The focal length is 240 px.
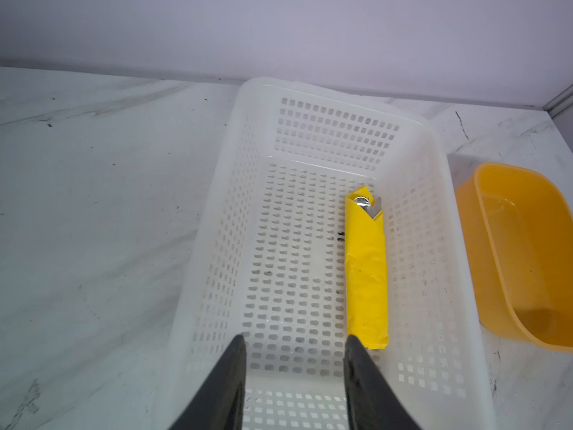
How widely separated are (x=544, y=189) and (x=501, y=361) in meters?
0.263

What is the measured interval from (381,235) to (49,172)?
44.3 centimetres

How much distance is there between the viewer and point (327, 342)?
0.296 m

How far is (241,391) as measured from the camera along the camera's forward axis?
3.39 inches

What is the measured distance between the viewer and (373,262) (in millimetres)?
318

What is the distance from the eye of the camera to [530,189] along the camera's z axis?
38.3cm

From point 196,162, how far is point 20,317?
24.3 centimetres

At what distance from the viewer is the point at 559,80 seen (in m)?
0.515

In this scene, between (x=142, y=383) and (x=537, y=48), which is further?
(x=537, y=48)

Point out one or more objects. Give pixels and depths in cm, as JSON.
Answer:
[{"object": "utensils", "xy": [364, 202], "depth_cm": 34.9}]

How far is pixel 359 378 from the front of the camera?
0.073 metres

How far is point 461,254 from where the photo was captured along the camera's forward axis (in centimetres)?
24.4

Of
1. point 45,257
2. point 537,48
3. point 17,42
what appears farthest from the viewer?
point 537,48

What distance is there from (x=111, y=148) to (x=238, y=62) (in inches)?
9.52

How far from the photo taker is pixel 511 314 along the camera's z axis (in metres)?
0.273

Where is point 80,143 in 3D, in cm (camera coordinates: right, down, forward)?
(-28.2, -9.2, 34.5)

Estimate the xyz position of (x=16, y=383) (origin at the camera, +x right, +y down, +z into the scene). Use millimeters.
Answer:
(-257, 150, 245)

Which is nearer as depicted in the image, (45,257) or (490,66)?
(45,257)
